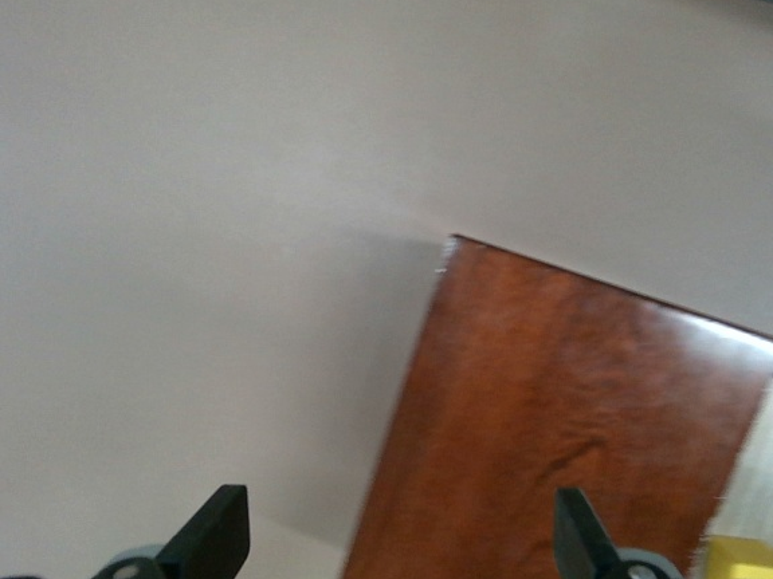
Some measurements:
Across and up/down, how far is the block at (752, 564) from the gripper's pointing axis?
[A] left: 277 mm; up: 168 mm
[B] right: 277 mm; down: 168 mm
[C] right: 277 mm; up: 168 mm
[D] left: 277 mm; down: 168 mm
B
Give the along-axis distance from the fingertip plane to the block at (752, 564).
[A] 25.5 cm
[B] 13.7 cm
A
